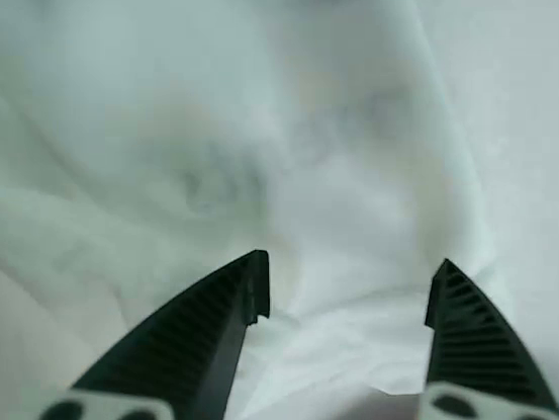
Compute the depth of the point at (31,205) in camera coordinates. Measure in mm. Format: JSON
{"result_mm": 155}
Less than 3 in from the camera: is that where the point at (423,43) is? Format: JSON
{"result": false}
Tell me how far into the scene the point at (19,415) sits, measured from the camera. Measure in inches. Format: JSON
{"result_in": 2.9}
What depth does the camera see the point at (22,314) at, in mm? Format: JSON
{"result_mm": 171}
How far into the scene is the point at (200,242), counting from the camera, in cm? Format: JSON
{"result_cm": 16.0}
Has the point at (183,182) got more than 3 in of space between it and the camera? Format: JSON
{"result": true}
